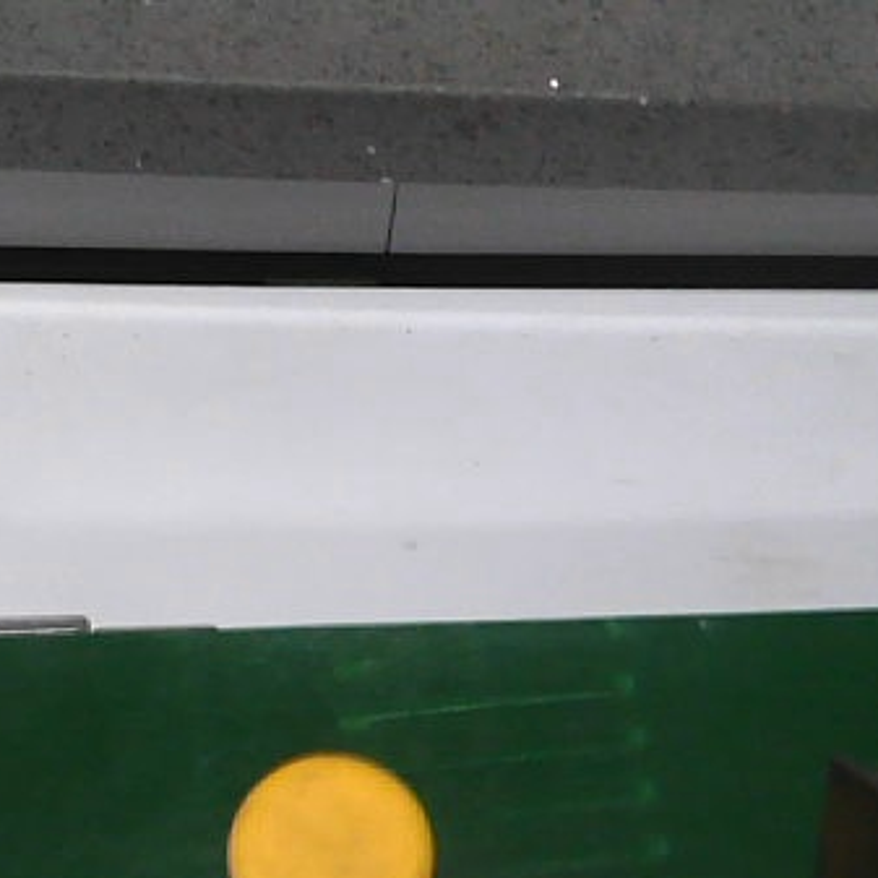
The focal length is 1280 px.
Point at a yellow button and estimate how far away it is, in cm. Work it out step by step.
Position in the image: (332, 835)
Opposite edges: (230, 855), (433, 855)
Size in the image = 433 − 230 = 203 px
Actual size ≈ 4.1 cm
Distance from the camera = focal length × actual size / size in the image = 1280 × 4.1 / 203 = 25.9 cm
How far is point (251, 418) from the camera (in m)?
0.457
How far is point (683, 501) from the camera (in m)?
0.457
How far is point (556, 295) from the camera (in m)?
0.499
